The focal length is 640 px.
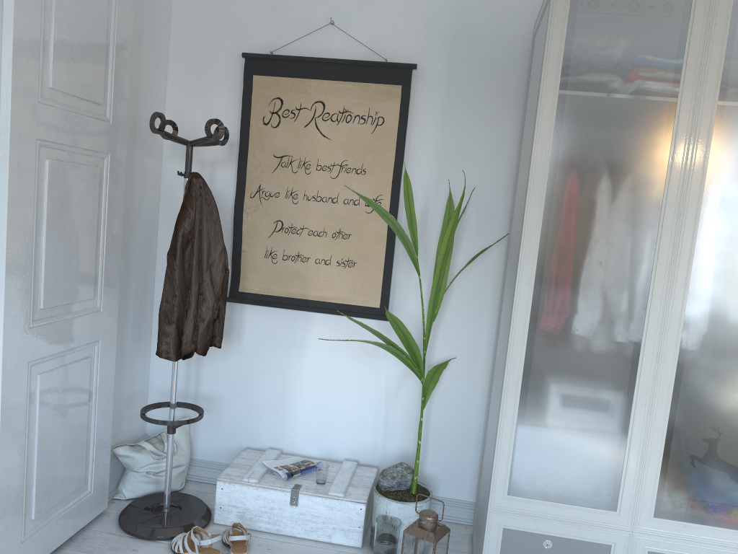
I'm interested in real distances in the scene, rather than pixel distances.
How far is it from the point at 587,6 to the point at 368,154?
10.3 feet

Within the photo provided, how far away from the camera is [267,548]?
2.55 metres

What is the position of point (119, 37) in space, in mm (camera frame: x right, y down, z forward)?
(-936, -942, 2395)

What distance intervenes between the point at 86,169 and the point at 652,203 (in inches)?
137

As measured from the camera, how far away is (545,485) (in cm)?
425

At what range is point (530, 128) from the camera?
89.4 inches

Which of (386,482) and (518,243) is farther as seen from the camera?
(386,482)

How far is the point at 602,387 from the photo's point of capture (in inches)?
161

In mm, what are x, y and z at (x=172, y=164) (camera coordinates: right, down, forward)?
(-925, -583, 3010)

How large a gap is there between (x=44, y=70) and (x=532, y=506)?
83.9 inches

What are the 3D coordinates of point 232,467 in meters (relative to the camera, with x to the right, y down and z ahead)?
(-0.60, 0.78, 2.81)

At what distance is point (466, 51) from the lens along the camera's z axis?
2.77 metres

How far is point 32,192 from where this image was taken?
2.01 m

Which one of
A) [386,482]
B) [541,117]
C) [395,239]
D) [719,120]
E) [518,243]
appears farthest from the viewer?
[719,120]

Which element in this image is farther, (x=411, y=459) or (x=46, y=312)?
(x=411, y=459)

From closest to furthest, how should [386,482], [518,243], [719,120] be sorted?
[518,243] < [386,482] < [719,120]

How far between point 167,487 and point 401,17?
225cm

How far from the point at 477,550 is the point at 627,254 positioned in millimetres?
2487

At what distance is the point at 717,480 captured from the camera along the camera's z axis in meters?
3.57

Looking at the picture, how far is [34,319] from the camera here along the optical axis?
6.91 feet

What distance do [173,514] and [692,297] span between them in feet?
10.9

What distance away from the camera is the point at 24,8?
1886mm

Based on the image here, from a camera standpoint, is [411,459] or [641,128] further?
[641,128]
